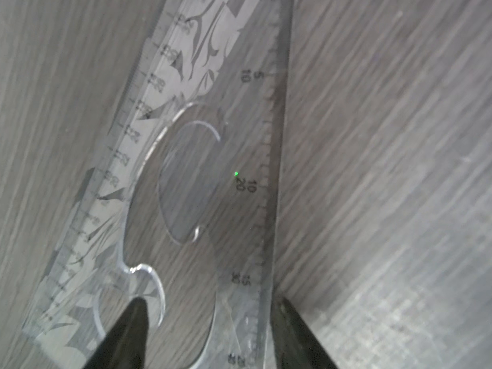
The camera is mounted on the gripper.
> In this wrist-cam shot, is the curvy cut-out at (192, 186) right of the fingers?
1: Yes
2: No
2
> how far left right up down to get on the tiny green glint at (236, 174)
1: right 5 millimeters; down 40 millimeters
2: right 5 millimeters; up 40 millimeters
2
> In this camera frame, is the curvy cut-out at (192, 186) above or below where the gripper is pointing, i.e. should it move up or down?
1: down
2: up
2
> Would moving the gripper 10 millimeters in its pointing direction leave it still before the curvy cut-out at (192, 186)?
1: No
2: Yes
2
> What is the projected distance from the fingertips to the tiny green glint at (236, 174) along the approach direction?
20 millimeters.
